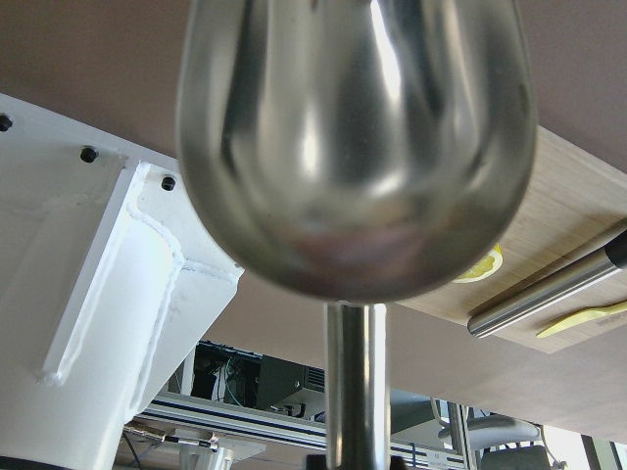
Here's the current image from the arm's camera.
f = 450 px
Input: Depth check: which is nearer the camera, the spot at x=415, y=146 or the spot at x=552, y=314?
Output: the spot at x=415, y=146
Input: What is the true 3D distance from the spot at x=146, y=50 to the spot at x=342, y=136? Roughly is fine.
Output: approx. 231 mm
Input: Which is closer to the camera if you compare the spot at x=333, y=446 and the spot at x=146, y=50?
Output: the spot at x=333, y=446
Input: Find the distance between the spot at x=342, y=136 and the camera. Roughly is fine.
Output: approx. 111 mm
